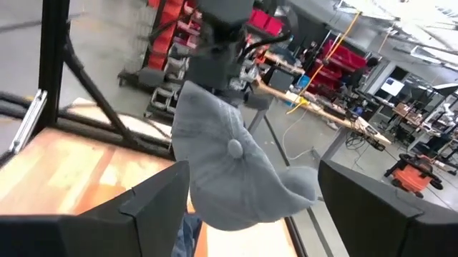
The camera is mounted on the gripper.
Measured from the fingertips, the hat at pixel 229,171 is 10.0 cm away.
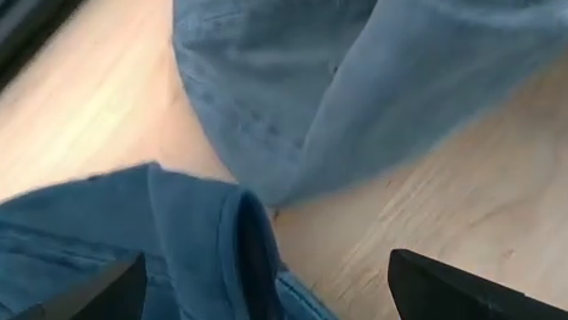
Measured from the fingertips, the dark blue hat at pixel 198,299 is 2.4 cm away.
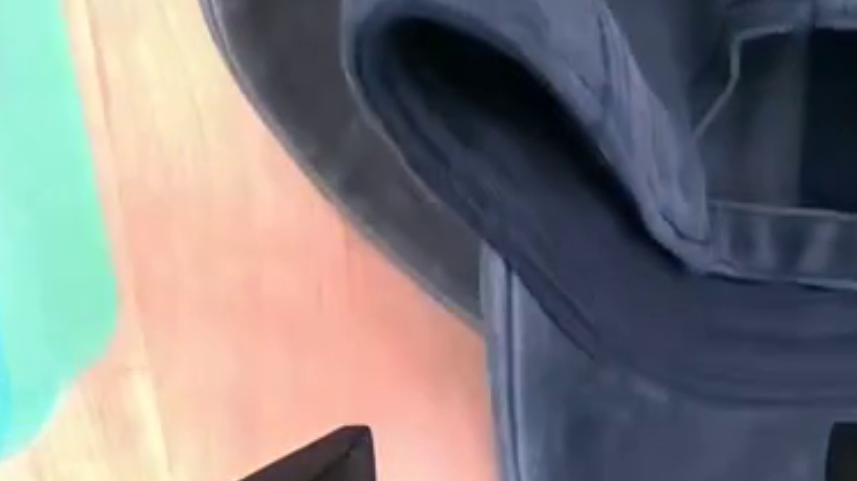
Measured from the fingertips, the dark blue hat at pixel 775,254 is 7.0 cm away.
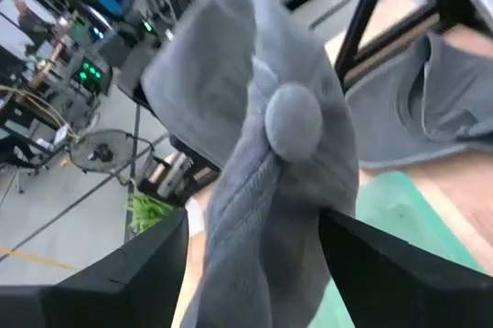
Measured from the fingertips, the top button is 4.4 cm away.
